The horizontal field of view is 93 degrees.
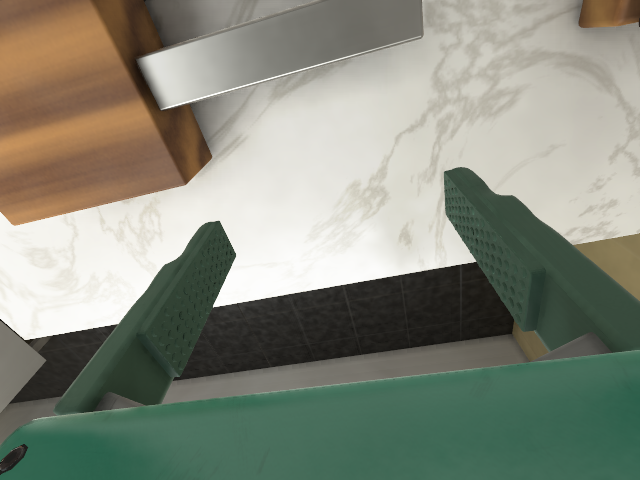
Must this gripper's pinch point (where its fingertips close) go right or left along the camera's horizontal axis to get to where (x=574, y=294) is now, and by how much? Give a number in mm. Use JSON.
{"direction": "right", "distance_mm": 48}

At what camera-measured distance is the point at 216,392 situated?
1826 millimetres

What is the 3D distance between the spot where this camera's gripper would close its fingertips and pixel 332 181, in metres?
0.12

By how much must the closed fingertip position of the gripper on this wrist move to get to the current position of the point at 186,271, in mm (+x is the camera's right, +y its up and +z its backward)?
(-55, -23, 30)

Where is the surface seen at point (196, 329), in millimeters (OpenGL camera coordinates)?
(-46, -34, -115)

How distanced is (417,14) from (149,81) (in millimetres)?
154

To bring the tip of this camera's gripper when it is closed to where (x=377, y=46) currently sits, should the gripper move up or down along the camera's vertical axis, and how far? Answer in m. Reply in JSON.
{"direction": "up", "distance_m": 0.095}

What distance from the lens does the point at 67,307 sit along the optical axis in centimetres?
35.0

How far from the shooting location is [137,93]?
17.3 cm

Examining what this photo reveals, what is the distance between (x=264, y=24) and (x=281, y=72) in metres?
0.02

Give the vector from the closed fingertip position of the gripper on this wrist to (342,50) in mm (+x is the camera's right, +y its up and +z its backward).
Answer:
(8, 94, -23)

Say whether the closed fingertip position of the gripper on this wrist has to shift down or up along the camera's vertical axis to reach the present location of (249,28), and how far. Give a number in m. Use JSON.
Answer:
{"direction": "up", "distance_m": 0.103}

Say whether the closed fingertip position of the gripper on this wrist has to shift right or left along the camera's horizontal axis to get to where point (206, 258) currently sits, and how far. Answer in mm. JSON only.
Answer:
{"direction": "left", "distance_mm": 53}

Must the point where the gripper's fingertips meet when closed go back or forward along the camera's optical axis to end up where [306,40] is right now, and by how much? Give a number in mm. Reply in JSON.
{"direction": "forward", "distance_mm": 21}

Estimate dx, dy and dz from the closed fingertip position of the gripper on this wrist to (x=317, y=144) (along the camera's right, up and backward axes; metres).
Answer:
(-0.007, 0.066, -0.099)

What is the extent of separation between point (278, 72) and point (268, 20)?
0.02m

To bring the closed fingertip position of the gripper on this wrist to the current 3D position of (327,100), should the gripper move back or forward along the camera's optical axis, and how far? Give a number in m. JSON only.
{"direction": "forward", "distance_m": 0.081}

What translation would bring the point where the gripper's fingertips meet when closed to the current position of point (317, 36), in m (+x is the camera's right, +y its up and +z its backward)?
(-0.006, 0.099, -0.020)

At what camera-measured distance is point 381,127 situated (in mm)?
237

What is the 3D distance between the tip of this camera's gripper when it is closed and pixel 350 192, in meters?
0.13
